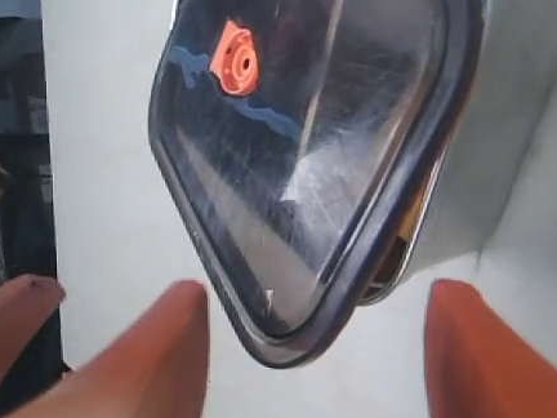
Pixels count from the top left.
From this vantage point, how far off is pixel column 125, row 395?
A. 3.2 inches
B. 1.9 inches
A
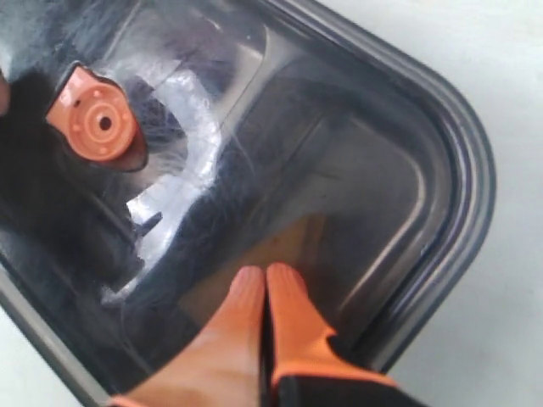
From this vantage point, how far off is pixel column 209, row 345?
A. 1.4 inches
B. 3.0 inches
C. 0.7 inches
B
